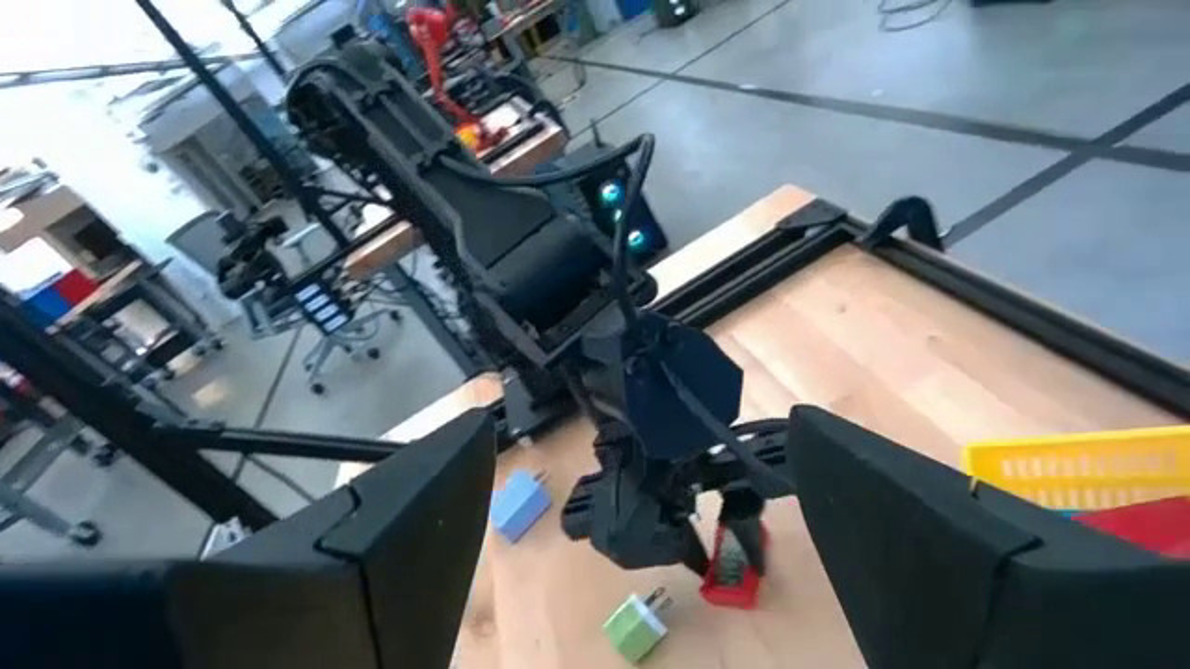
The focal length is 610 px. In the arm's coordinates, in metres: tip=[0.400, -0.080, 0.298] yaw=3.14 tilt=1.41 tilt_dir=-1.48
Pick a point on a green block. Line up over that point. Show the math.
Green block: at (634, 629)
Where the gripper would land: below the image
Gap right in the image ≈ -0.137 m
Gap up in the image ≈ 0.160 m
Image right, in the arm's axes = (cos(yaw), sin(yaw)) = (cos(3.14), sin(3.14)) = (-1.000, 0.002)
Image up, in the arm's axes = (-sin(yaw), cos(yaw)) = (-0.002, -1.000)
Move = gap right × image right + gap up × image up = -0.137 × (-1.000, 0.002) + 0.160 × (-0.002, -1.000) = (0.137, -0.160) m
Goal = tip + move = (0.400, -0.080) + (0.137, -0.160) = (0.537, -0.240) m
Distance to move = √(0.137² + (-0.160)²) = 0.211 m
Lined up before the move (within 0.02 m)? 0.211 ≥ 0.02, so no
